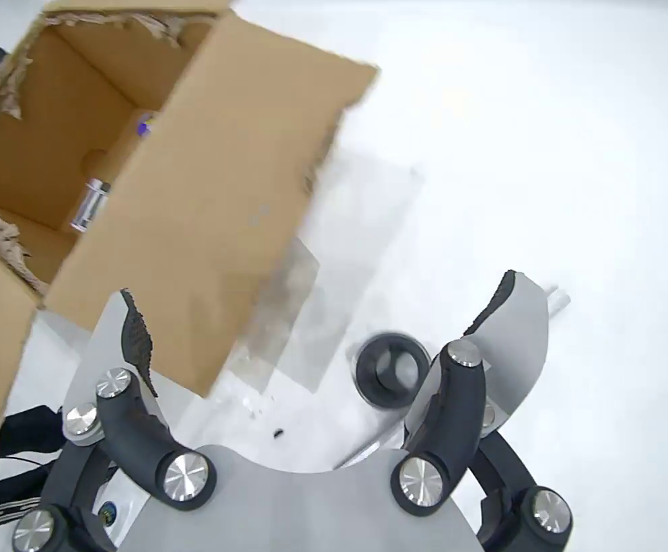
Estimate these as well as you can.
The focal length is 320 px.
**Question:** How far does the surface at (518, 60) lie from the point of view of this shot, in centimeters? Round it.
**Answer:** 32

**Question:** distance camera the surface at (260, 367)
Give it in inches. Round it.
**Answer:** 12

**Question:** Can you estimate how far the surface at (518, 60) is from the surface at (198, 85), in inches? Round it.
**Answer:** 13

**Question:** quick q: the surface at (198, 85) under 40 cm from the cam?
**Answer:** yes

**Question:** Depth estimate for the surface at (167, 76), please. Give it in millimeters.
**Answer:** 319

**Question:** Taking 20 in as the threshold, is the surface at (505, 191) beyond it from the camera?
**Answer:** no

